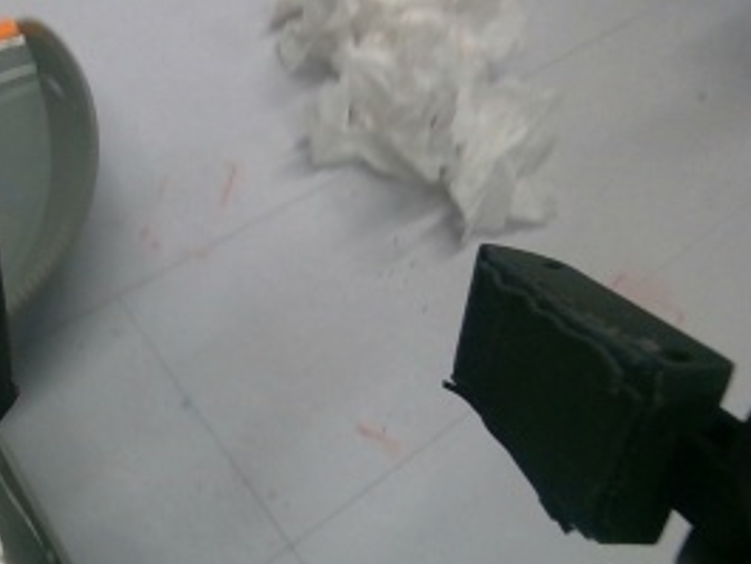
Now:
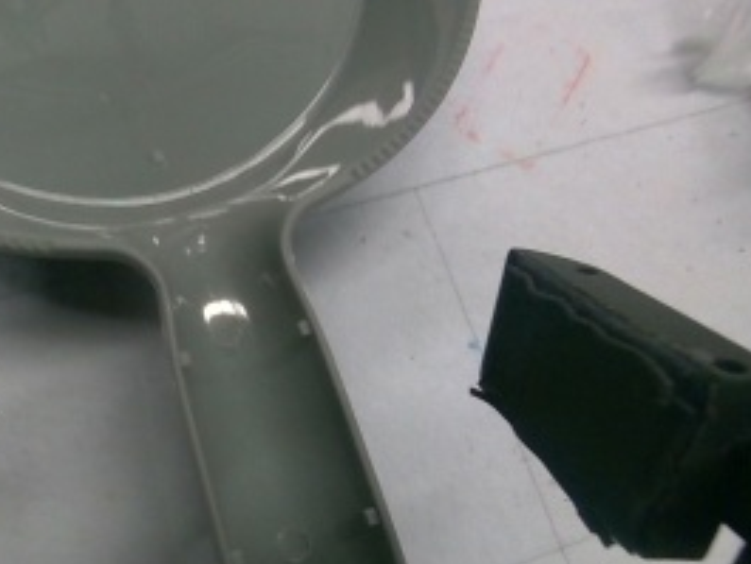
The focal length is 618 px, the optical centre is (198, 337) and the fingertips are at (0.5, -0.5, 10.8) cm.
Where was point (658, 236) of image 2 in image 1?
[316, 280]
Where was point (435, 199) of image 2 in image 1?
[134, 300]
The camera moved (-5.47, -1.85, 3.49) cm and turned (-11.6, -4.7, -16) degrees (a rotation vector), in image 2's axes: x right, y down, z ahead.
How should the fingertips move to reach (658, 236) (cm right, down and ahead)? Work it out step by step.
In image 1: (316, 280)
Lens distortion: small
Without the rotation = (316, 280) rotated by (11.6, 4.7, 16) degrees = (404, 193)
Parallax in x = 404 − 658 = -254 px
Pixels from centre = 404 − 198 = 206 px
Depth = (focal length × move right − pixels from centre × move ahead) / parallax = (618 × (-5.47) − 206 × 3.49) / (-254) = (-3380.46 − 718.94) / (-254) = -4099.4 / (-254) = 16.1 cm
Right of the camera = (x − centre x) × depth / focal length = (658 − 198) × 16.1 / 618 = 12.0 cm
Down from the camera = (y − centre y) × depth / focal length = (236 − 337) × 16.1 / 618 = -2.6 cm
Offset = (right, down, depth) − fingertips = (12.0, -2.6, 16.1) − (0.5, -0.5, 10.8) = (11.5, -2.1, 5.3) cm
Between the fingers? no
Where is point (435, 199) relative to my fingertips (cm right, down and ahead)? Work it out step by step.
In image 1: (134, 300)
Lens distortion: small
Without the rotation = (134, 300) rotated by (11.6, 4.7, 16) degrees = (214, 163)
Parallax in x = 214 − 435 = -221 px
Pixels from centre = 214 − 198 = 16 px
Depth = (focal length × move right − pixels from centre × move ahead) / parallax = (618 × (-5.47) − 16 × 3.49) / (-221) = (-3380.46 − 55.84) / (-221) = -3436.3 / (-221) = 15.5 cm
Right of the camera = (x − centre x) × depth / focal length = (435 − 198) × 15.5 / 618 = 5.9 cm
Down from the camera = (y − centre y) × depth / focal length = (199 − 337) × 15.5 / 618 = -3.5 cm
Offset = (right, down, depth) − fingertips = (5.9, -3.5, 15.5) − (0.5, -0.5, 10.8) = (5.4, -3.0, 4.7) cm
Between the fingers? no
